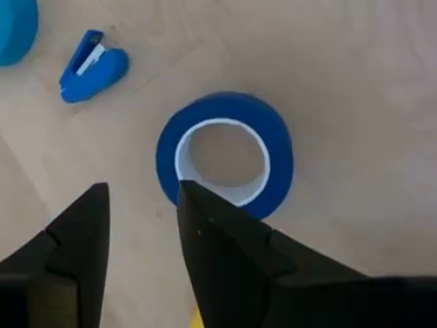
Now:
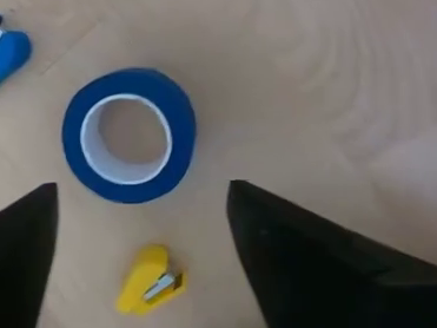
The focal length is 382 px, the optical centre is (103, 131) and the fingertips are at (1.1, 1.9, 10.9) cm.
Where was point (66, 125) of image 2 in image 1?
[161, 144]
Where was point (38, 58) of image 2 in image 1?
[134, 75]
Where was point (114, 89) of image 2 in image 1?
[214, 112]
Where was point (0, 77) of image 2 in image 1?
[96, 91]
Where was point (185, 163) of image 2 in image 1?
[284, 190]
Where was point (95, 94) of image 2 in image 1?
[195, 117]
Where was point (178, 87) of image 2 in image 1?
[277, 115]
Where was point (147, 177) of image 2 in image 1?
[242, 202]
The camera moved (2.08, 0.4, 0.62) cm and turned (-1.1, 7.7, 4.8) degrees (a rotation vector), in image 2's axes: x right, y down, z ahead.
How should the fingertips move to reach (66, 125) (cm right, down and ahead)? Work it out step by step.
In image 1: (161, 144)
Lens distortion: small
With the camera's turn undone = (161, 144) rotated by (1.1, -7.7, -4.8) degrees = (110, 134)
Disparity in x = 110 - 66 = 44 px
Pixels from centre = 110 - 103 = 7 px
Depth = (focal length * move right - pixels from centre * move ahead) / disparity = (382 * 2.08 - 7 * 0.62) / 44 = (794.56 - 4.34) / 44 = 790.22 / 44 = 18.0 cm
Right of the camera = (x - centre x) * depth / focal length = (66 - 103) * 18.0 / 382 = -1.7 cm
Down from the camera = (y - centre y) * depth / focal length = (125 - 131) * 18.0 / 382 = -0.3 cm
From the fingertips = (right, down, depth) - fingertips = (-1.7, -0.3, 18.0) - (1.1, 1.9, 10.9) = (-2.8, -2.2, 7.1) cm
Between the fingers? no
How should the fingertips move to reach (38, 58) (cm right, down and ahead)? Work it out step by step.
In image 1: (134, 75)
Lens distortion: small
With the camera's turn undone = (134, 75) rotated by (1.1, -7.7, -4.8) degrees = (78, 67)
Disparity in x = 78 - 38 = 40 px
Pixels from centre = 78 - 103 = -25 px
Depth = (focal length * move right - pixels from centre * move ahead) / disparity = (382 * 2.08 - (-25) * 0.62) / 40 = (794.56 - (-15.5)) / 40 = 810.06 / 40 = 20.3 cm
Right of the camera = (x - centre x) * depth / focal length = (38 - 103) * 20.3 / 382 = -3.5 cm
Down from the camera = (y - centre y) * depth / focal length = (58 - 131) * 20.3 / 382 = -3.9 cm
From the fingertips = (right, down, depth) - fingertips = (-3.5, -3.9, 20.3) - (1.1, 1.9, 10.9) = (-4.6, -5.8, 9.4) cm
Between the fingers? no
